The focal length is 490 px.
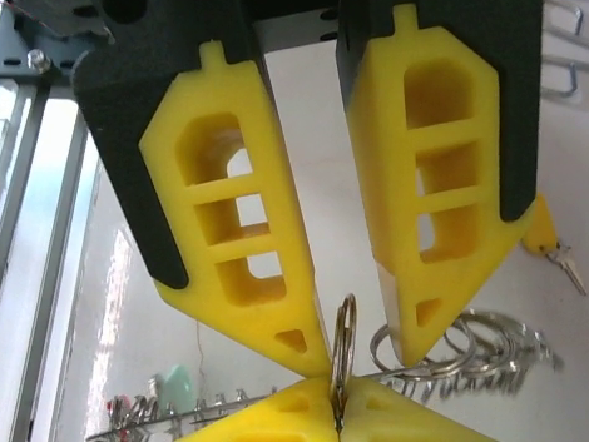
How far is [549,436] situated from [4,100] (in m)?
0.38

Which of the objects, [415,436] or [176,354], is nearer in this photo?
[415,436]

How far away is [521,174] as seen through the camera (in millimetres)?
80

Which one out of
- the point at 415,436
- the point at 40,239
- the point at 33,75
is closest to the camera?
the point at 415,436

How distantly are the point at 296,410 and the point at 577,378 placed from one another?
0.25 metres

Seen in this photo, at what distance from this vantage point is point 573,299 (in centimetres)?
28.4

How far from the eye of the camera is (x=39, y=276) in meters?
0.28

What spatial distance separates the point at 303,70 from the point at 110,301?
0.648 ft

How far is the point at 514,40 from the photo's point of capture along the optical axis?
7.2 centimetres

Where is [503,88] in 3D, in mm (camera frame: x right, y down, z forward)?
(33, -21, 75)

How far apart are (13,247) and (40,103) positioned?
10.1cm

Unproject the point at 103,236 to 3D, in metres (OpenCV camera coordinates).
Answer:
(-0.110, 0.009, 0.293)

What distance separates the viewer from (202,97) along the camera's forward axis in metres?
0.07

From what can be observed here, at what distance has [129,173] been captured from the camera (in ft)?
0.26

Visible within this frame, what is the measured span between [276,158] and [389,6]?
28mm

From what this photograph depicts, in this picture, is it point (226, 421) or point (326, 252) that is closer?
point (226, 421)

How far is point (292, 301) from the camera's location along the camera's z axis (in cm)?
8.7

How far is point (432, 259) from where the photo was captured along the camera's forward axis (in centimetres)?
8.7

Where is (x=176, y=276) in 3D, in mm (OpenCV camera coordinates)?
(-20, 9, 85)

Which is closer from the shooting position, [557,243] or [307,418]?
[307,418]

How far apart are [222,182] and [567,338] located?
0.27 meters

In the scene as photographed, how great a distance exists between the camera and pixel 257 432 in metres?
0.07

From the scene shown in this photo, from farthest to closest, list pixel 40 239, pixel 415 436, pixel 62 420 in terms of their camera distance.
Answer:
pixel 40 239 → pixel 62 420 → pixel 415 436
